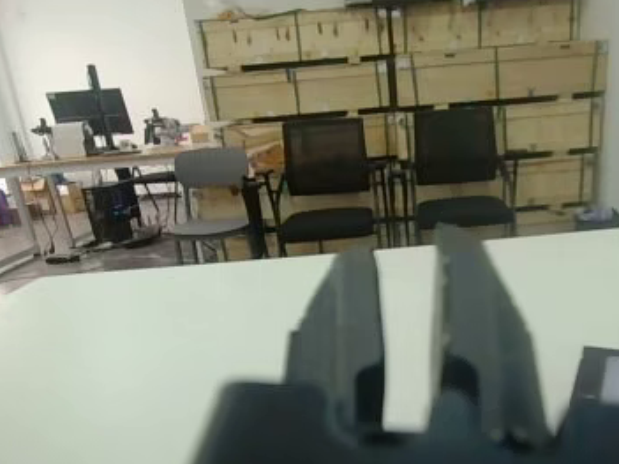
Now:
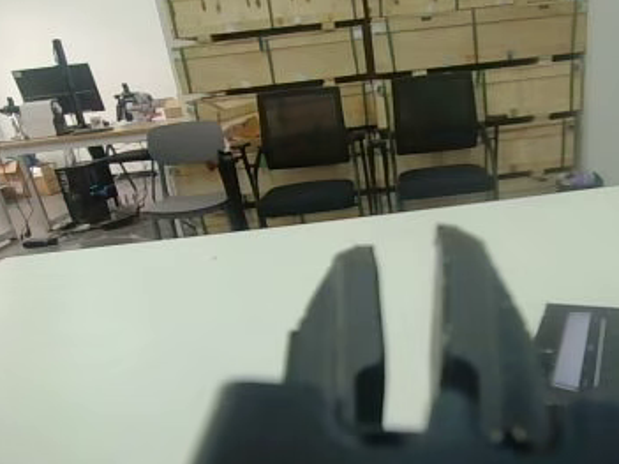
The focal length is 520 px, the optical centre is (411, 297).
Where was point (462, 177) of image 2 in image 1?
[480, 208]
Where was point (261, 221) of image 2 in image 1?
[281, 245]
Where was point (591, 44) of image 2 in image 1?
[611, 84]
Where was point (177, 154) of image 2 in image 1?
[202, 178]
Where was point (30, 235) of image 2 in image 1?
[54, 251]
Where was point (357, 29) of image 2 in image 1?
[381, 63]
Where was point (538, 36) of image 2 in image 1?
[559, 74]
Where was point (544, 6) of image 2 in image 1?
[565, 46]
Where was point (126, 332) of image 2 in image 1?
[156, 356]
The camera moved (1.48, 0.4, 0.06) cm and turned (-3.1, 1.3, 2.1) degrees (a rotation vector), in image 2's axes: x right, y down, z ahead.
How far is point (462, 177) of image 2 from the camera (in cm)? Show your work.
Same point in image 1: (480, 208)
Lens distortion: small
Without the rotation = (480, 208) rotated by (3.1, -1.3, -2.1) degrees = (465, 177)
Parallax in x = 465 - 462 = 3 px, too small to triangulate
Estimated depth ≈ 228.8 cm
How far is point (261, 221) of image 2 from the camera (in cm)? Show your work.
Same point in image 1: (281, 245)
Lens distortion: small
Without the rotation = (281, 245) rotated by (3.1, -1.3, -2.1) degrees = (265, 221)
Parallax in x = 265 - 261 = 4 px, too small to triangulate
Estimated depth ≈ 220.6 cm
